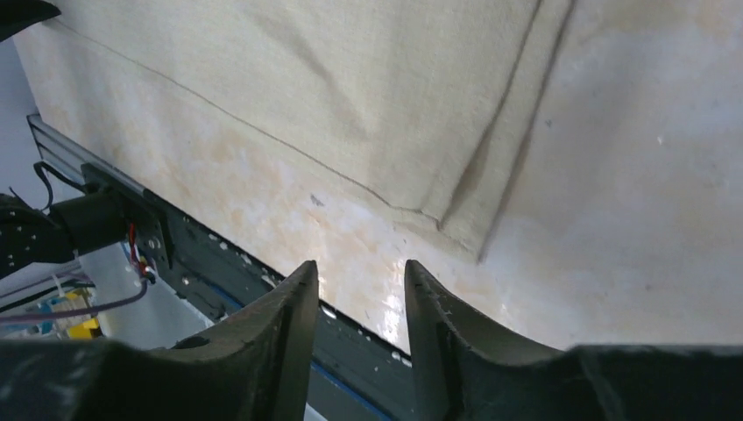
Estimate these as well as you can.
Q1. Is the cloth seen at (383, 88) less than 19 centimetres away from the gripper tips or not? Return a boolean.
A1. true

